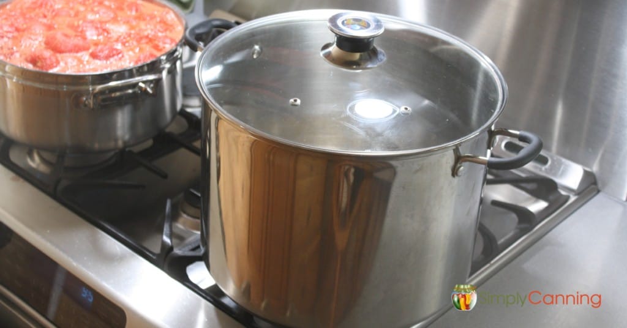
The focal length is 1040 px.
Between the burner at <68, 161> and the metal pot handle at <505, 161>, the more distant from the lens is the burner.
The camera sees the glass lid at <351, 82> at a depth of 43.6 in.
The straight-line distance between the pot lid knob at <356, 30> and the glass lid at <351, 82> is 3.1 in.
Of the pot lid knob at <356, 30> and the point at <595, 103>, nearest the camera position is the pot lid knob at <356, 30>.
